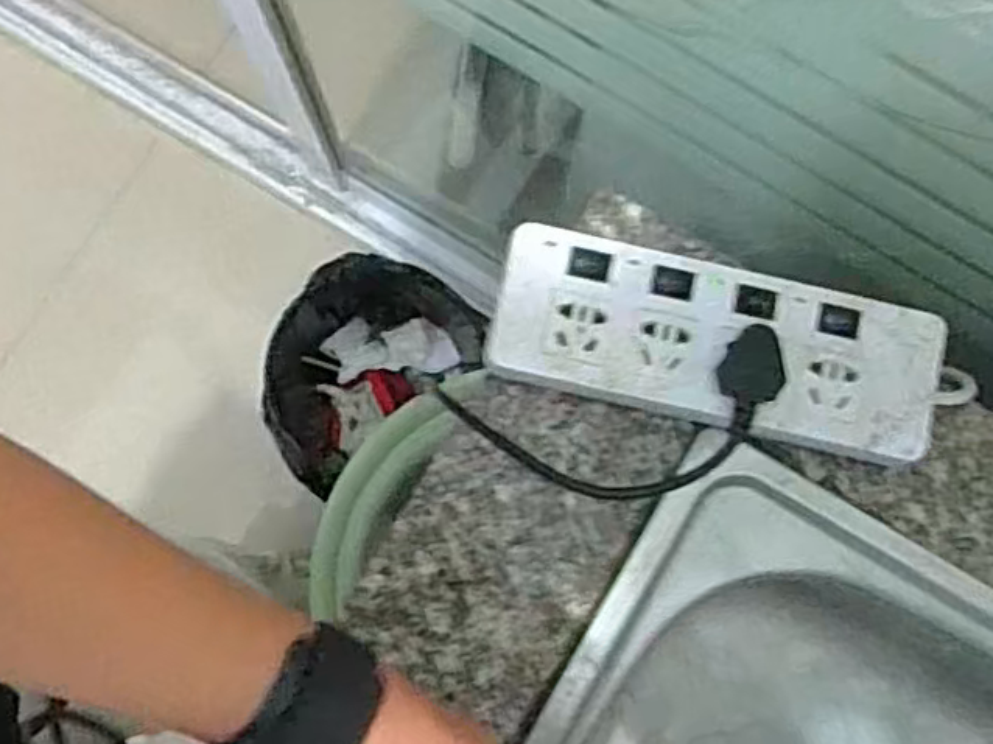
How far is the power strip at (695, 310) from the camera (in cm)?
47.7
